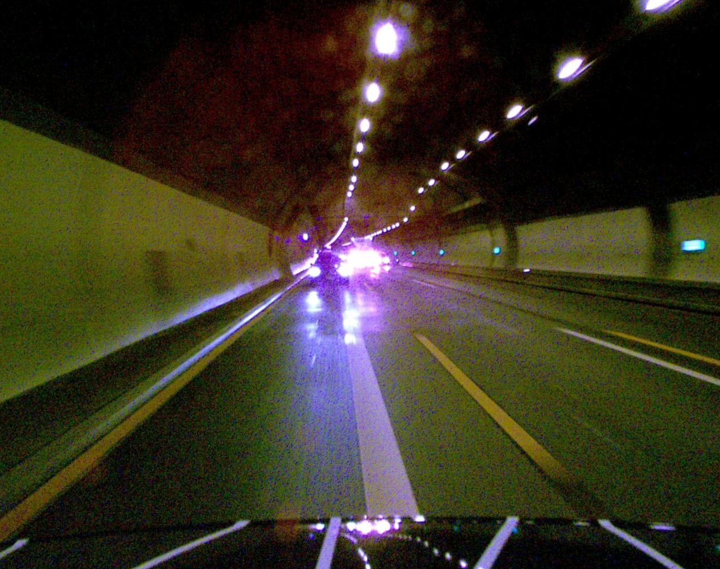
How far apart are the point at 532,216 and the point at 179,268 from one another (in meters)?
26.5

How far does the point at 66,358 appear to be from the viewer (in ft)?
21.9

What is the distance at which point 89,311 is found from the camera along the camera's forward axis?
24.8 feet

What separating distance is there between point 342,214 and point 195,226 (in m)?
40.8

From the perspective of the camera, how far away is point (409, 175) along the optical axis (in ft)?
135

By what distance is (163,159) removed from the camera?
10058 millimetres

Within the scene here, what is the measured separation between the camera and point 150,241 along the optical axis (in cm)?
1040

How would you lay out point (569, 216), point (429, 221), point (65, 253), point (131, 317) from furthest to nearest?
point (429, 221)
point (569, 216)
point (131, 317)
point (65, 253)

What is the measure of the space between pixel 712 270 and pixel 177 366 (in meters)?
18.6

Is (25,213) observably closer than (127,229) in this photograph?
Yes

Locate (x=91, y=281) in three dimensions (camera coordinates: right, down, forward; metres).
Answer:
(-4.09, -0.06, 7.77)

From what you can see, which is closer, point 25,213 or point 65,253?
point 25,213

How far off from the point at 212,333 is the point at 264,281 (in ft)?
48.5

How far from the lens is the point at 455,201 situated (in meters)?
43.8

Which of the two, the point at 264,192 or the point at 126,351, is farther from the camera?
the point at 264,192

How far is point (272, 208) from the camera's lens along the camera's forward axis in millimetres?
25976

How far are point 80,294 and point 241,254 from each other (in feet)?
42.3

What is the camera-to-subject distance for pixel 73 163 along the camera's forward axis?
6.89m

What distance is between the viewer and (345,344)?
9528 mm

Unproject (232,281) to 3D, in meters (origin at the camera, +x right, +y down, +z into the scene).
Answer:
(-4.47, -0.15, 18.05)

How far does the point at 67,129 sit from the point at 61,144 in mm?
222

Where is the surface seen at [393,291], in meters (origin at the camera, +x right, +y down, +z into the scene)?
(1.29, 0.29, 21.61)

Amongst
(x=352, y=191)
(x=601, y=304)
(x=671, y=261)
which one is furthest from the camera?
(x=352, y=191)
